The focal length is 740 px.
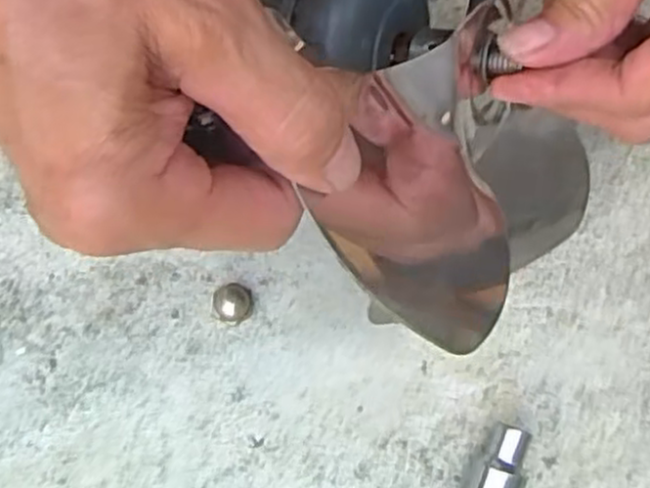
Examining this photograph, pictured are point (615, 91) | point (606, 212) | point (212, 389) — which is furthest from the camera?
point (606, 212)

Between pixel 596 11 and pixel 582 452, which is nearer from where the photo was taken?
pixel 596 11

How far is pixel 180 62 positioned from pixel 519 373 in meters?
0.254

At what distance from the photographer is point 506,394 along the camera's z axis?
0.359m

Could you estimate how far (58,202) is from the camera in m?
0.165

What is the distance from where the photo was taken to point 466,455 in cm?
34.9

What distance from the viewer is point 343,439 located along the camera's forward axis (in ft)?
1.140

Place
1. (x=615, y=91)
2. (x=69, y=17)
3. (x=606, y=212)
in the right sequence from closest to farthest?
(x=69, y=17)
(x=615, y=91)
(x=606, y=212)

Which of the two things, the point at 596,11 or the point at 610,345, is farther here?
the point at 610,345

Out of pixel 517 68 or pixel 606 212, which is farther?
pixel 606 212

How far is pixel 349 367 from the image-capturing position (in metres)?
0.357

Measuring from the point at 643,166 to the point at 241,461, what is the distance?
0.814 ft

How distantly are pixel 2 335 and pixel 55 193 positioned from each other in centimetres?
21.2

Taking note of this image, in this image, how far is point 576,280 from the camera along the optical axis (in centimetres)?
37.4

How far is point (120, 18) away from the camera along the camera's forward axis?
0.154m

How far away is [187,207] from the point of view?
178 mm

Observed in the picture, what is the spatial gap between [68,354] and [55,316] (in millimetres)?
20

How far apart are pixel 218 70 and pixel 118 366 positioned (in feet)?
0.717

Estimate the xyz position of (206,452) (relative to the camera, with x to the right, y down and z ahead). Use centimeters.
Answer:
(-5.5, 9.7, 34.1)

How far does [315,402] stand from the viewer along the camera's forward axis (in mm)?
352

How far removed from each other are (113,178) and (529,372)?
10.14 inches

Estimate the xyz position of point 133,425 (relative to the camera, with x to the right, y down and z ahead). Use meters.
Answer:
(-0.090, 0.085, 0.341)

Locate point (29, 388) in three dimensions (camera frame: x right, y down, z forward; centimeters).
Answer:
(-14.0, 6.9, 34.1)
